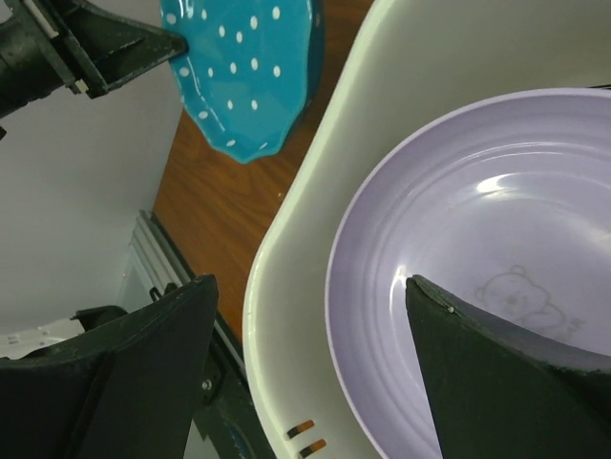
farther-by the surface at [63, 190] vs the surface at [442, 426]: 514mm.
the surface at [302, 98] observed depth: 252mm.
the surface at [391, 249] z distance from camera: 220mm.
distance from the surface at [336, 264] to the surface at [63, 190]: 590mm.
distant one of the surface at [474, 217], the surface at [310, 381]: The surface at [310, 381].
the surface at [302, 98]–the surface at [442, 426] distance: 211mm.
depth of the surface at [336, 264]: 227mm.
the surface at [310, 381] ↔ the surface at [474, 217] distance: 132mm.
